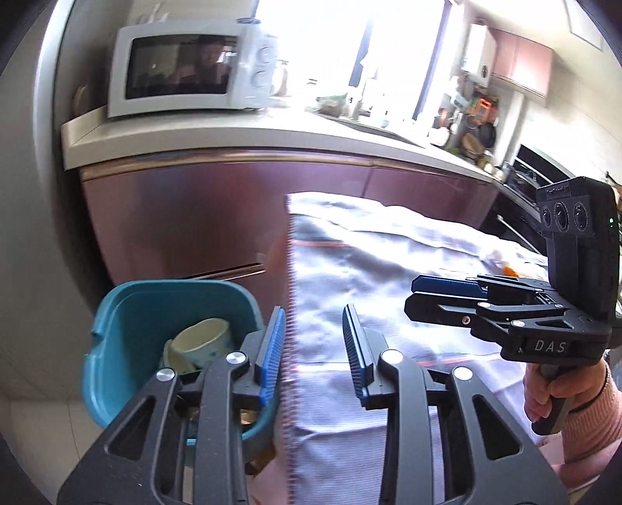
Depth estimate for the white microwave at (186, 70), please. 0.389 m
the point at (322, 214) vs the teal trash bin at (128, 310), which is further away the point at (322, 214)
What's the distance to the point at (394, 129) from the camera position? 1.276 m
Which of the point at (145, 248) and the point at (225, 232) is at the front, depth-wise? the point at (145, 248)
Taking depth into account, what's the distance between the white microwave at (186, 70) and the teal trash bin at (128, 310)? 0.540 m
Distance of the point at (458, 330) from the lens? 0.221 m
